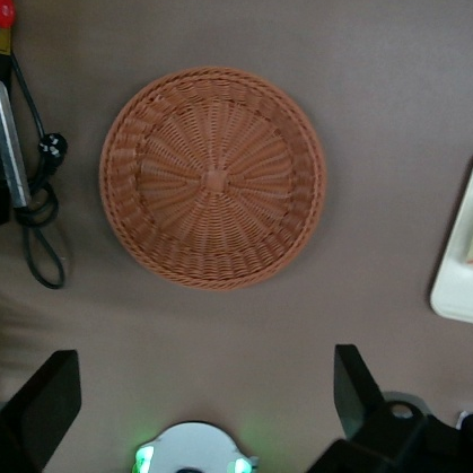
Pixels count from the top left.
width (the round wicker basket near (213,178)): 290 mm
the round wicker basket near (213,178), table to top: 56 mm
